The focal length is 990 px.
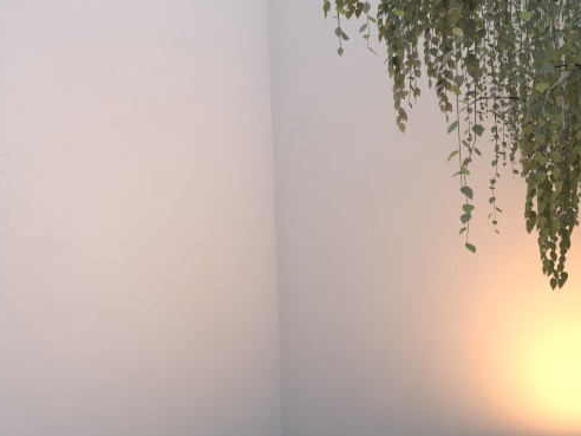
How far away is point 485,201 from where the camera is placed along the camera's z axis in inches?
152

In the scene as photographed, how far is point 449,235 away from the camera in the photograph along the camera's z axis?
3.98 meters

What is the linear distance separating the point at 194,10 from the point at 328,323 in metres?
1.44

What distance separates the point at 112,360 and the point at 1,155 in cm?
85

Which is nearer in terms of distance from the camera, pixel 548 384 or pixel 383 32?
pixel 383 32

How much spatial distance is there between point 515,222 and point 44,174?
1716mm

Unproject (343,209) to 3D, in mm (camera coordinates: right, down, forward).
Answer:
(225, -35, 4385)

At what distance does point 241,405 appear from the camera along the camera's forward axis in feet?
14.5

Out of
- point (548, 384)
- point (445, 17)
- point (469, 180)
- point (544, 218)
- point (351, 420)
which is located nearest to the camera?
point (544, 218)

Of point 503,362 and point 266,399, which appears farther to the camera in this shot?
point 266,399

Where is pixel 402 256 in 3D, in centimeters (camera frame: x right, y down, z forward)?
(46, 16, 415)

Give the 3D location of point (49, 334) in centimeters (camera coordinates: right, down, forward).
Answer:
(-83, 43, 383)

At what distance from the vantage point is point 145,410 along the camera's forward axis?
4084 millimetres

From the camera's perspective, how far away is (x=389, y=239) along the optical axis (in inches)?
165

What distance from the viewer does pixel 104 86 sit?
410 centimetres

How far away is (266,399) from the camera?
453 centimetres

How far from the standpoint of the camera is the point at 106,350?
399 centimetres

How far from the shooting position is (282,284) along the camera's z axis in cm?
462

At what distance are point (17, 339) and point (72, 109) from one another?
2.85 feet

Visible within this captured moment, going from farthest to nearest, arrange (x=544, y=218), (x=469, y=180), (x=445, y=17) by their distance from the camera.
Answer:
(x=469, y=180), (x=445, y=17), (x=544, y=218)

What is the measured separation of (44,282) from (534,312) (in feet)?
5.82

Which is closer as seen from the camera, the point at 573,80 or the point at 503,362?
the point at 573,80

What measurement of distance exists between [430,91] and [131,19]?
1196 millimetres
